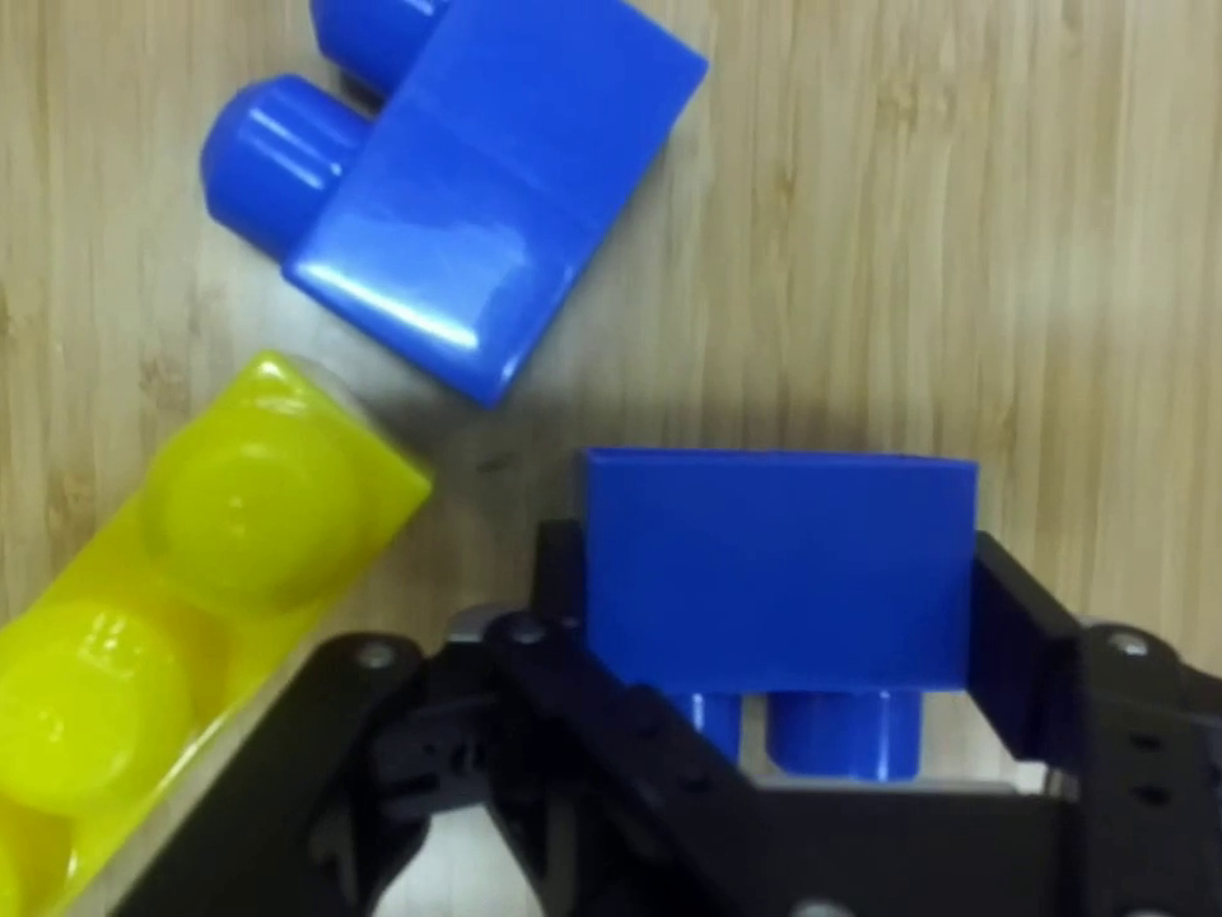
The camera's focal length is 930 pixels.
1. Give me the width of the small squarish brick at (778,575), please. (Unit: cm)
Around 6.0 cm.
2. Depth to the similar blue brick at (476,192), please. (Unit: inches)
Around 5.4 in.
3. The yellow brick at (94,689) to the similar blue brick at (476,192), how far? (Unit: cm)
Around 8.3 cm.
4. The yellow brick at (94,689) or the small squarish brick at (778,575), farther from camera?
The small squarish brick.
